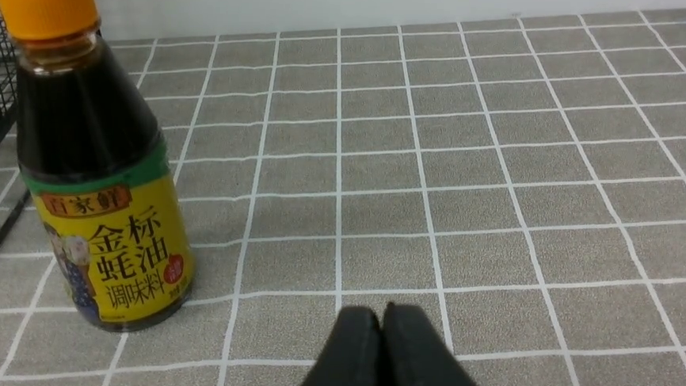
- What's the camera depth reading for the point at (632, 210)?
A) 0.375 m
B) 1.122 m
C) 0.217 m
D) 0.649 m
- A) 0.375 m
- Need to know if the point at (624, 274) is further from the camera than the point at (114, 14).
A) Yes
B) No
- B) No
- What is the range offset of the point at (615, 35) behind the point at (653, 306)?
A) 0.317 m
B) 0.212 m
C) 0.095 m
D) 0.142 m
- B) 0.212 m
- depth from camera for the point at (463, 27)
A) 0.883 m
B) 0.358 m
C) 0.562 m
- C) 0.562 m
- Say the depth of the point at (520, 101).
A) 0.819 m
B) 0.468 m
- B) 0.468 m
- Let me check the distance from the point at (615, 35) to the point at (653, 306).
A) 0.144 m
B) 0.279 m
C) 0.038 m
D) 0.074 m
- B) 0.279 m
